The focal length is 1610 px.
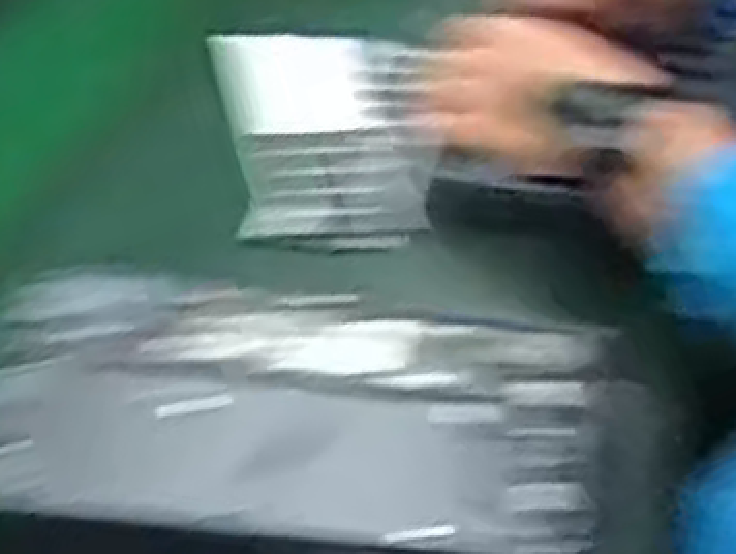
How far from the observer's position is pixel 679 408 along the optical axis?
844 mm

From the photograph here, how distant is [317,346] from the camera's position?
2.466 ft

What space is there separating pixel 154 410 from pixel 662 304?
269 millimetres

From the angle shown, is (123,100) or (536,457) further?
(123,100)

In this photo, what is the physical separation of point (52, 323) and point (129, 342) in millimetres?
38

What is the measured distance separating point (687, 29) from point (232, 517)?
0.604 m

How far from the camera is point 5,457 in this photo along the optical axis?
68.3 centimetres

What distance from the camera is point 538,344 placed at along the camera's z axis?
2.447 ft

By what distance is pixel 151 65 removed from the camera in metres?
1.111

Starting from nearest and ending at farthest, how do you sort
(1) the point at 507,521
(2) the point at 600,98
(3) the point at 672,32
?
(1) the point at 507,521 → (2) the point at 600,98 → (3) the point at 672,32

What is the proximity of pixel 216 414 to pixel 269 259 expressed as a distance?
25.9 cm

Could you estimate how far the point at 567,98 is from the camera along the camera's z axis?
843mm

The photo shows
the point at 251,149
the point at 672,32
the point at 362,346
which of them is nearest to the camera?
the point at 362,346

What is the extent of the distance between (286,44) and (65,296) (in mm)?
382

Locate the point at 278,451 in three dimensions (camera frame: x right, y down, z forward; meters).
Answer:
(-0.039, 0.076, 0.710)

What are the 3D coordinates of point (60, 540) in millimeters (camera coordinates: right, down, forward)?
(-123, 106, 661)

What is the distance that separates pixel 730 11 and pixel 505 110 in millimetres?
288

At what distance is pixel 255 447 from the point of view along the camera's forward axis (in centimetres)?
71.0

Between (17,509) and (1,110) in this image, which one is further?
(1,110)

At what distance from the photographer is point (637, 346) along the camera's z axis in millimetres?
840

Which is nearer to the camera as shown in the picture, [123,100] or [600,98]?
[600,98]

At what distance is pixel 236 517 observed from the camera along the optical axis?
673 mm

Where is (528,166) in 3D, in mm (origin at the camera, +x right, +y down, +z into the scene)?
(88, -61, 879)
